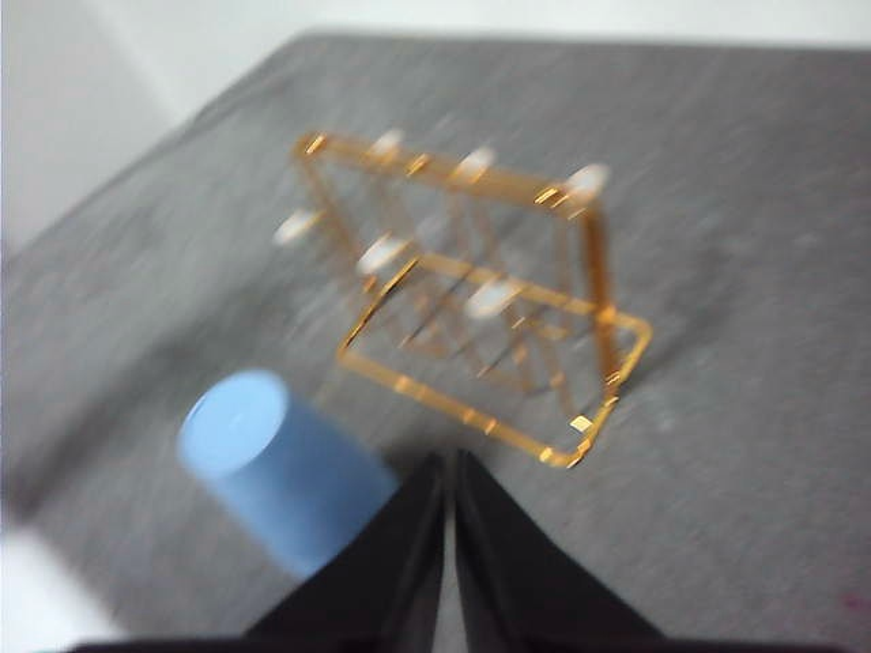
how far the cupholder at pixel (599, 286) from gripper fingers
242 millimeters
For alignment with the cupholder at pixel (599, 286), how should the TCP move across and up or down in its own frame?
right: 85 millimeters; down: 32 millimeters
